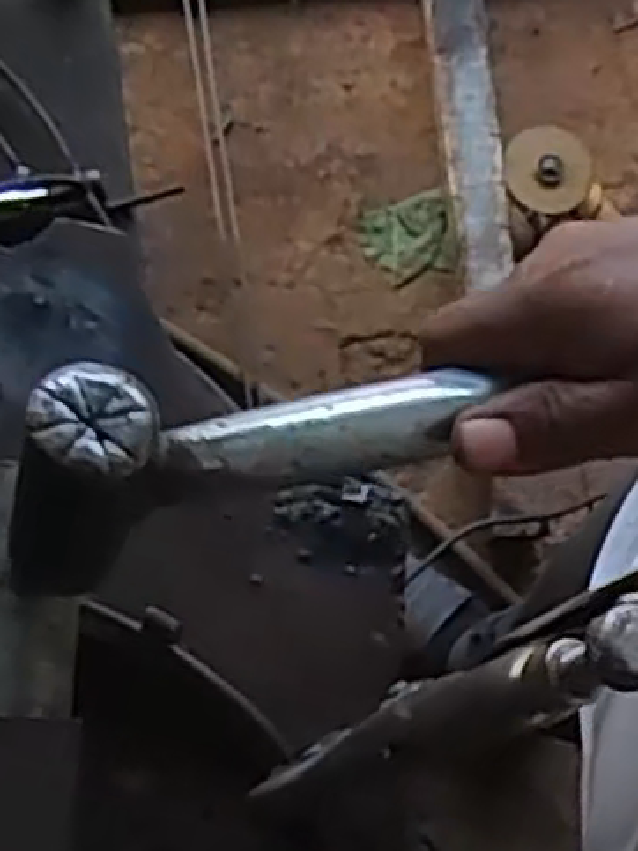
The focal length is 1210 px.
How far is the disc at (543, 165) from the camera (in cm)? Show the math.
Opposite edges: (549, 125), (549, 216)
Actual span: about 9.1 cm
Apparent span = 216 - 125 = 91 px
Depth = focal length * actual span / apparent span = 1210 * 9.1 / 91 = 121.0 cm
